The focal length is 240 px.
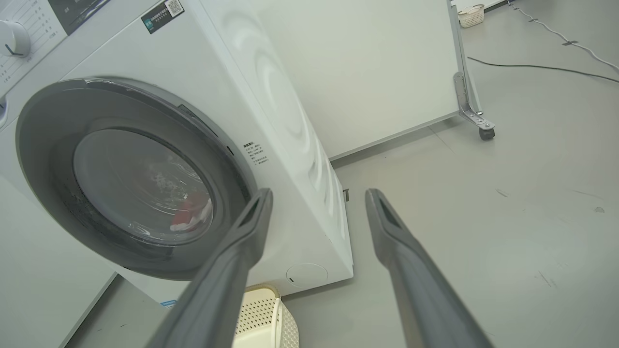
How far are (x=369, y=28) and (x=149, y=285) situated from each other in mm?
1094

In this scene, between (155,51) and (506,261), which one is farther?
(506,261)

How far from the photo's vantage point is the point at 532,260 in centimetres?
45.6

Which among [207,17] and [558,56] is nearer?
[207,17]

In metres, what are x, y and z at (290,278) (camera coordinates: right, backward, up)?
(-0.049, -0.631, -0.230)

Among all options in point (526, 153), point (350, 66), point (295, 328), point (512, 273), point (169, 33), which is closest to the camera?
point (169, 33)

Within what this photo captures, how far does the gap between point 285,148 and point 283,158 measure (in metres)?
0.035

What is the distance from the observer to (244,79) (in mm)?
412

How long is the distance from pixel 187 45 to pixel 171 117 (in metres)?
0.112

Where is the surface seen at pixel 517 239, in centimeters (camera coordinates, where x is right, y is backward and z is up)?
(45.6, -50.3, -10.5)

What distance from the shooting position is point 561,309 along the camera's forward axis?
37.4 centimetres

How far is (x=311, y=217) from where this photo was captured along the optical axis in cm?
51.1

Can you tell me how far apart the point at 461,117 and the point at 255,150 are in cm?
97.2

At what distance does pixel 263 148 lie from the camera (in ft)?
1.426

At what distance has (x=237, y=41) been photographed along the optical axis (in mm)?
436

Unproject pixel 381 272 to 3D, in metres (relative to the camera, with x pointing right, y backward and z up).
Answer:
(0.186, -0.608, -0.208)

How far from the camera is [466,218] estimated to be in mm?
608

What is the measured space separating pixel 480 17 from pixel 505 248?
2.585 metres

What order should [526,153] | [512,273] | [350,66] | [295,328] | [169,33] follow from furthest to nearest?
[350,66] → [526,153] → [295,328] → [512,273] → [169,33]

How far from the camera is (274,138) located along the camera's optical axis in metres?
0.445

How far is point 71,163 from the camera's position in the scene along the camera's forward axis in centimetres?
43.5

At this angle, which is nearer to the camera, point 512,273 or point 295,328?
point 512,273

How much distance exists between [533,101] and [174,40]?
115.1cm
